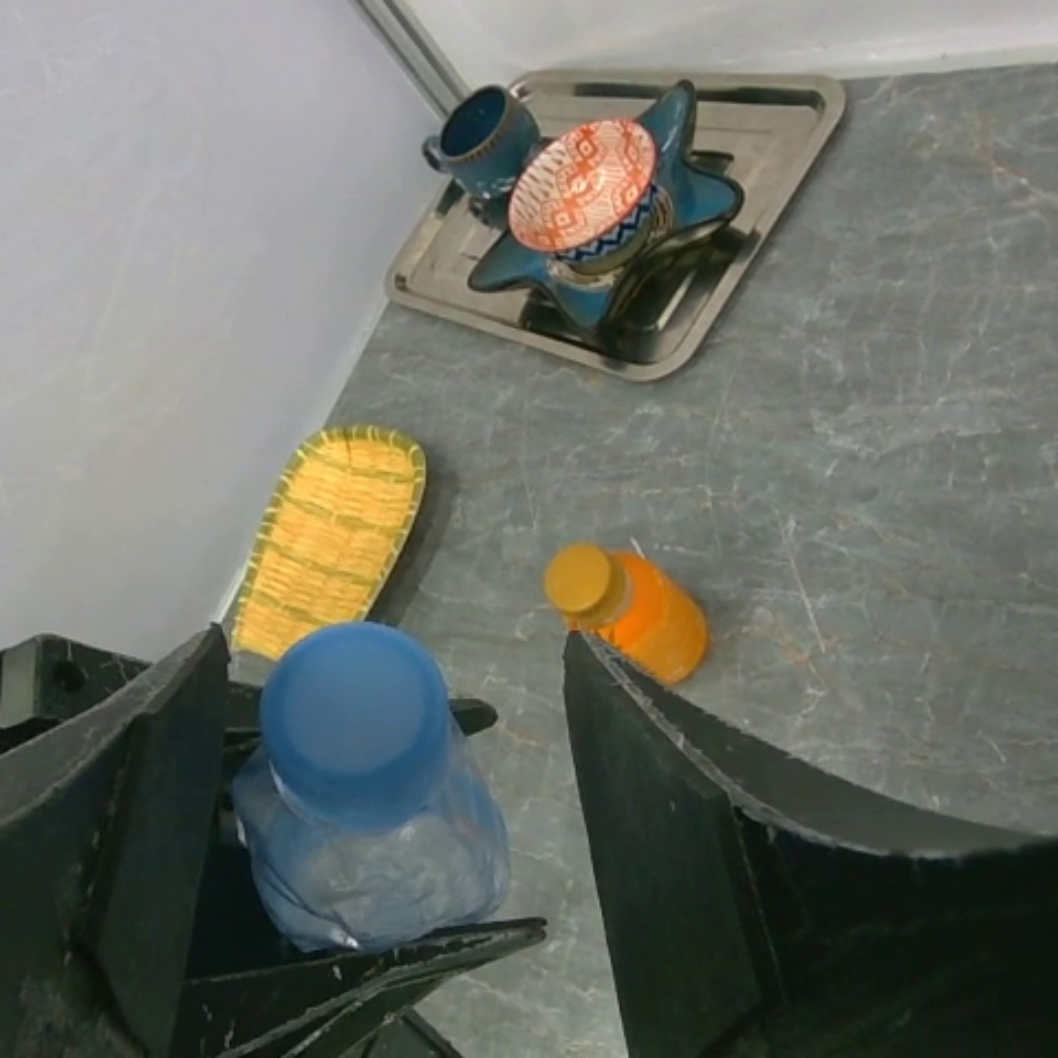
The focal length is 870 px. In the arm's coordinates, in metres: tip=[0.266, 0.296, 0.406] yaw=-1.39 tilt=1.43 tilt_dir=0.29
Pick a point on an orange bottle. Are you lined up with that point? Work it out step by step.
Orange bottle: pixel (633, 616)
Spot straight below the gripper: (396, 650)
Gap right in the image: about -0.066 m (measured parallel to the ground, though from here the point appears right of the landing spot)
Gap up in the image: about 0.136 m
Image right, in the arm's axes = (cos(yaw), sin(yaw)) = (cos(-1.39), sin(-1.39)) = (0.180, -0.984)
Image up, in the arm's axes = (-sin(yaw), cos(yaw)) = (0.984, 0.180)
Move = gap right * image right + gap up * image up = -0.066 * (0.180, -0.984) + 0.136 * (0.984, 0.180) = (0.122, 0.089) m
Goal = tip + move = (0.266, 0.296) + (0.122, 0.089) = (0.388, 0.385) m
Distance to move = sqrt(0.122^2 + 0.089^2) = 0.151 m
Lined up (within 0.02 m)? 0.151 >= 0.02, so no
